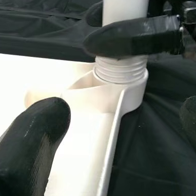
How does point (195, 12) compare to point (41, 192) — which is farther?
point (195, 12)

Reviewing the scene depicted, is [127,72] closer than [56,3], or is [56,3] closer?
[127,72]

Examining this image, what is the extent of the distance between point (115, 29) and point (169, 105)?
12.2cm

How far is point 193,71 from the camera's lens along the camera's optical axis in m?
0.289

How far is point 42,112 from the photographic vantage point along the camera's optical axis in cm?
8.0

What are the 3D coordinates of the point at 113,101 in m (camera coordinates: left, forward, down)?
(-0.015, 0.201, 0.003)

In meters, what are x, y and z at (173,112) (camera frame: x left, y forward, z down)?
(-0.083, 0.225, 0.016)

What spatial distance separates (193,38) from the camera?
153 mm

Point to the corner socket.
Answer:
(118, 90)

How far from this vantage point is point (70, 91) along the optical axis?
0.660 feet

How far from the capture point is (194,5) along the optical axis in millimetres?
141

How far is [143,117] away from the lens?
216 millimetres

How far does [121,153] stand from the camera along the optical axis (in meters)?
0.184

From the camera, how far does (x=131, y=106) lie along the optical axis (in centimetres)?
21.3

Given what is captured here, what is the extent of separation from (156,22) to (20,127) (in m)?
0.120

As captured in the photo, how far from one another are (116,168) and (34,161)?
122 millimetres

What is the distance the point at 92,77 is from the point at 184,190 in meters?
0.127

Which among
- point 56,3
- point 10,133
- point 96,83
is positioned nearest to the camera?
point 10,133
